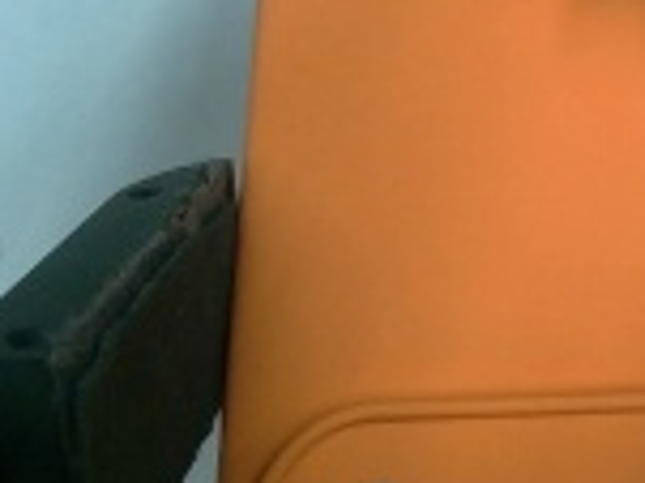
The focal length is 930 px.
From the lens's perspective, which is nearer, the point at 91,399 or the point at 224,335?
the point at 91,399

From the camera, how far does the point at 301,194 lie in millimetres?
89

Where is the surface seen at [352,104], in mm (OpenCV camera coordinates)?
(3, -13, 90)

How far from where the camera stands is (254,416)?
0.083 metres

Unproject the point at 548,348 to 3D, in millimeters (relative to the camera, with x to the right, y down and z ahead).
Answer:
(20, 9, 79)

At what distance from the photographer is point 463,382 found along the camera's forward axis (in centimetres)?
8.0

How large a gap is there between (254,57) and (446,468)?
44 millimetres

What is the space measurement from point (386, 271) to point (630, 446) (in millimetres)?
26

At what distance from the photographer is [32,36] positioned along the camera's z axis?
0.201 metres

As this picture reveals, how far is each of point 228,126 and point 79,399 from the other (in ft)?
0.425

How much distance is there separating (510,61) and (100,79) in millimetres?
126

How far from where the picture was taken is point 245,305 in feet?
0.284

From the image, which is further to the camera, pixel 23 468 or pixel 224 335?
pixel 224 335

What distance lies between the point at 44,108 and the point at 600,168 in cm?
13.9

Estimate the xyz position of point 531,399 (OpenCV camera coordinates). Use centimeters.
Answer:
(1.8, 1.3, 7.8)

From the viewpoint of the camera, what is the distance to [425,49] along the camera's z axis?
0.090m

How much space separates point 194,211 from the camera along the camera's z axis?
0.084 meters

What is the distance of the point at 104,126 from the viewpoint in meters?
0.194

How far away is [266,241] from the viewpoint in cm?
8.8

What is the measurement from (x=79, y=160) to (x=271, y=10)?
0.346 feet
